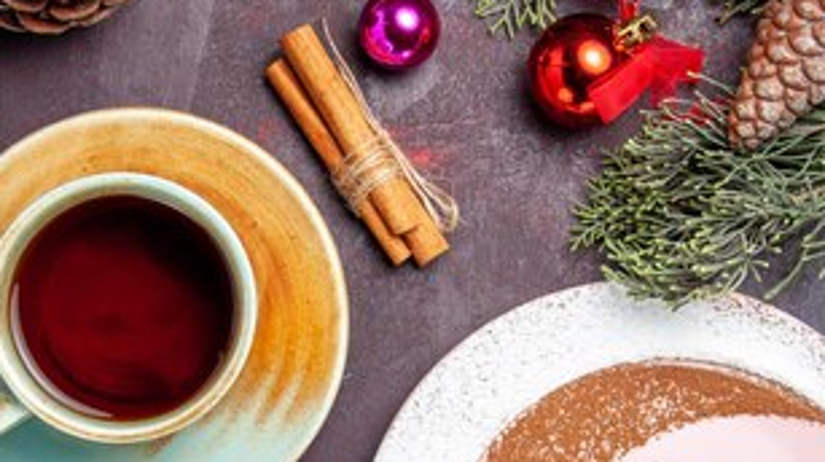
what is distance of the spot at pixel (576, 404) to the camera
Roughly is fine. 0.76 meters
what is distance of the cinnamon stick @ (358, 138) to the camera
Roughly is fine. 0.75 meters
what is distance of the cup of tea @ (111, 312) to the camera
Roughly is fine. 0.70 meters
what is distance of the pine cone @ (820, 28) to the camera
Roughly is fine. 0.71 meters
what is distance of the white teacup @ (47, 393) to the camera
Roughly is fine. 0.67 meters
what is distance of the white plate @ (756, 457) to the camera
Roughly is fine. 0.77 meters
